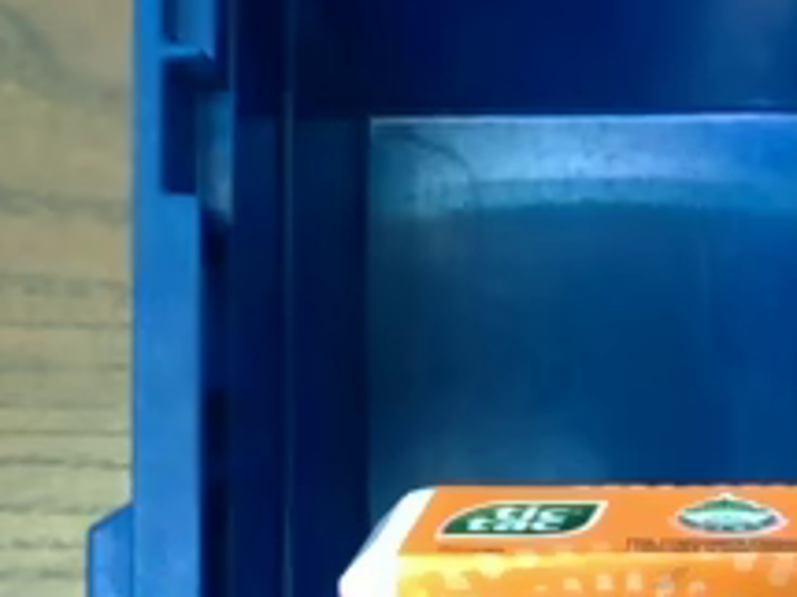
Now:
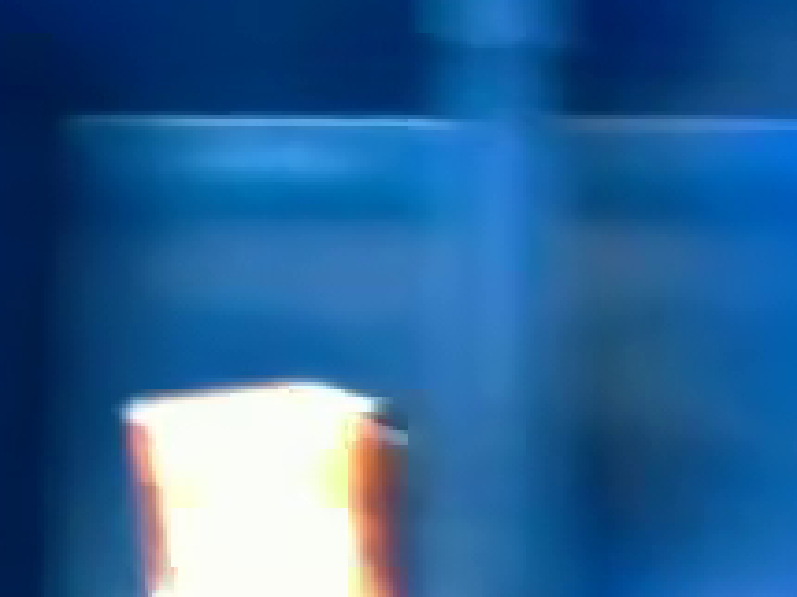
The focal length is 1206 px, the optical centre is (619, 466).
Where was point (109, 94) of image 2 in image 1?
[418, 93]
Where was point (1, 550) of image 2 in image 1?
out of view
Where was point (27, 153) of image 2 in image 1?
[330, 177]
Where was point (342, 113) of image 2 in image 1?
[702, 110]
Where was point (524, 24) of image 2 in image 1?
out of view
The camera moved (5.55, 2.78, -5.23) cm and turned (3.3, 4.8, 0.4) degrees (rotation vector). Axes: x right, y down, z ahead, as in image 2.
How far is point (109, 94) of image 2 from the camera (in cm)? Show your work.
Same point in image 1: (418, 93)
Lens distortion: small
With the camera's turn undone = (418, 93) rotated by (-3.3, -4.8, -0.4) degrees = (314, 164)
Parallax in x = 314 - 109 = 205 px
Pixels from centre = 314 - 619 = -305 px
Depth = (focal length × move right - pixels from centre × move ahead) / parallax = (1206 × 5.55 - (-305) × (-5.23)) / 205 = (6693.3 - 1595.15) / 205 = 5098.15 / 205 = 24.9 cm
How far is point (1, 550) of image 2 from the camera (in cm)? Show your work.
Same point in image 1: out of view, so can't triangulate
Depth ≈ 21.6 cm
